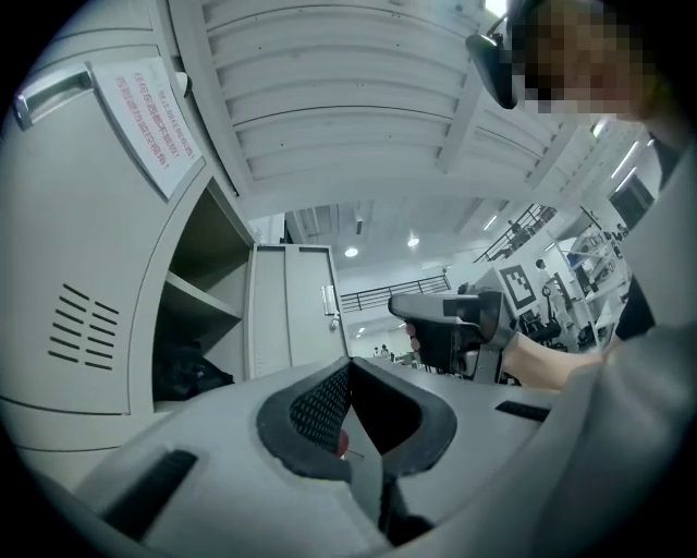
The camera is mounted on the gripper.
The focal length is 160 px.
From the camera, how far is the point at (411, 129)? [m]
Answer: Approximately 1.075 m
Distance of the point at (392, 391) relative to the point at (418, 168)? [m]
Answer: Approximately 1.765 m
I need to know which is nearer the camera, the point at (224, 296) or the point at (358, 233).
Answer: The point at (224, 296)
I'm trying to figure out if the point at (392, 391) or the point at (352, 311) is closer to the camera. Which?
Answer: The point at (392, 391)
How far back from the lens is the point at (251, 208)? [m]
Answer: Approximately 1.194 m
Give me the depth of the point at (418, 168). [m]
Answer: Approximately 1.321 m
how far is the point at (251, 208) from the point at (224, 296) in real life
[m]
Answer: Approximately 1.067 m
